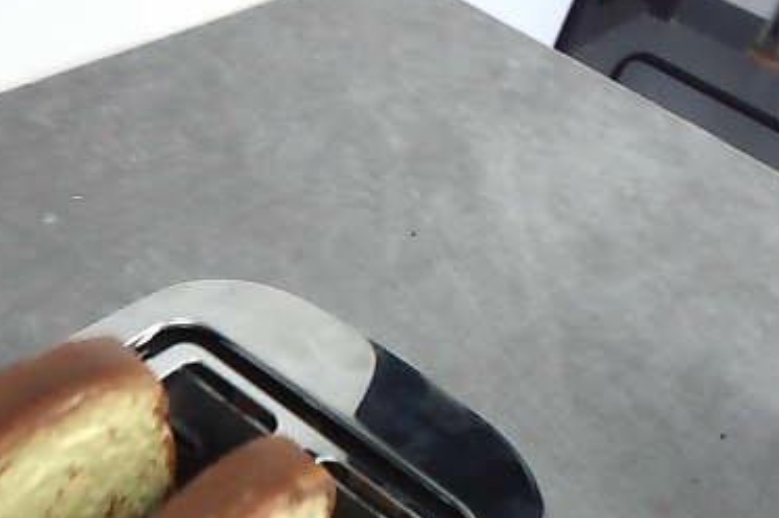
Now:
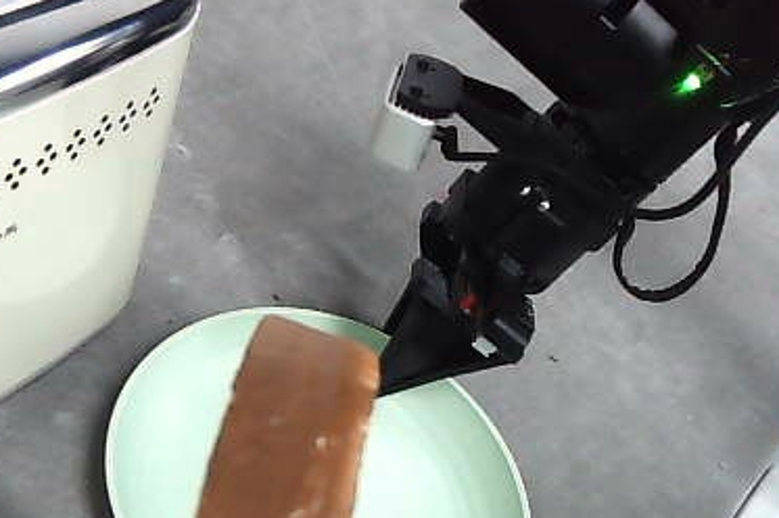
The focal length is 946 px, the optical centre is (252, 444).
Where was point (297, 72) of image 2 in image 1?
[478, 377]
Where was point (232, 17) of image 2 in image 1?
[399, 321]
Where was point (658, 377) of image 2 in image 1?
out of view
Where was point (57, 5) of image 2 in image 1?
out of view
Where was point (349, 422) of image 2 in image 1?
moved
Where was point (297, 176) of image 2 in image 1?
hidden
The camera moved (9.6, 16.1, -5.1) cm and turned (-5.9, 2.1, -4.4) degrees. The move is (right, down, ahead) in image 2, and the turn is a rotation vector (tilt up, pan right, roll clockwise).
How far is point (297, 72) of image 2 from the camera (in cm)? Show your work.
Same point in image 1: (478, 377)
Lens distortion: small
Corrected for the turn = (478, 377) rotated by (5.9, -2.1, 4.4) degrees = (452, 295)
Disparity in y = 295 - 72 = 223 px
Pixels from centre = 295 - 444 = -149 px
Depth = (focal length * move down - pixels from centre * move ahead) / disparity = (946 * 16.1 - (-149) * (-5.1)) / 223 = (15230.6 - 759.9) / 223 = 14470.7 / 223 = 64.9 cm
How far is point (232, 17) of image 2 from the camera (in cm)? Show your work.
Same point in image 1: (399, 321)
Lens distortion: small
Corrected for the turn = (399, 321) rotated by (5.9, -2.1, 4.4) degrees = (379, 232)
Disparity in y = 232 - 17 = 215 px
Pixels from centre = 232 - 444 = -212 px
Depth = (focal length * move down - pixels from centre * move ahead) / disparity = (946 * 16.1 - (-212) * (-5.1)) / 215 = (15230.6 - 1081.2) / 215 = 14149.4 / 215 = 65.8 cm
